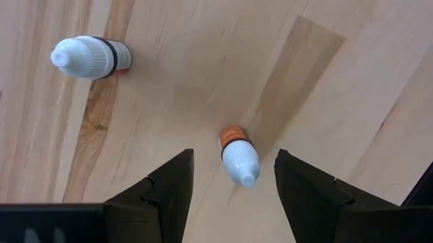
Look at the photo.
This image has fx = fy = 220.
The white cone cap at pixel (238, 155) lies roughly 0.5cm from the fingertips.
